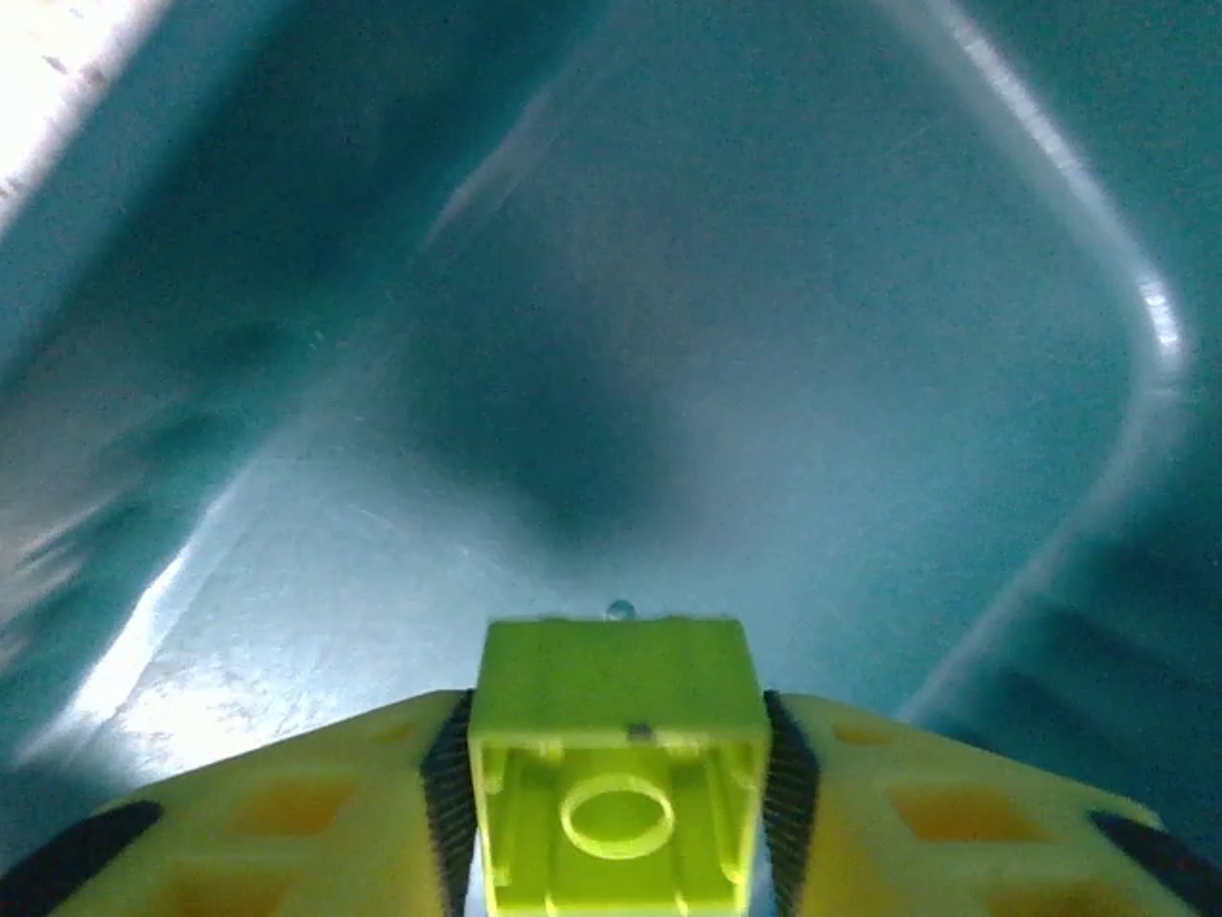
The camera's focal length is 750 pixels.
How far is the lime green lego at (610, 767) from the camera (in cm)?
8.2
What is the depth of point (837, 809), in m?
0.064
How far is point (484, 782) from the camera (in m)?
0.081
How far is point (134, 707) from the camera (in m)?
0.118
